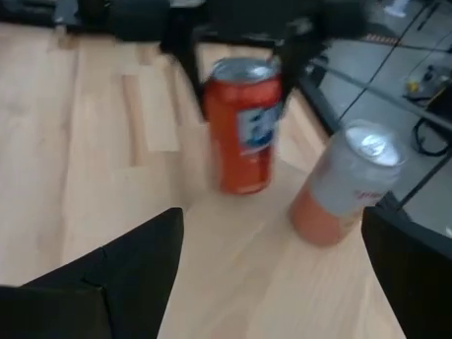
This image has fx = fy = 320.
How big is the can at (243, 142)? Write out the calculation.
Actual size ≈ 12.8 cm
Opposite edges: (243, 57), (243, 193)
Apparent size = 193 - 57 = 136 px
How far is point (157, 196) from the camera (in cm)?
37.7
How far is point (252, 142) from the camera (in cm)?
28.3
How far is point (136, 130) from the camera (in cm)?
44.3
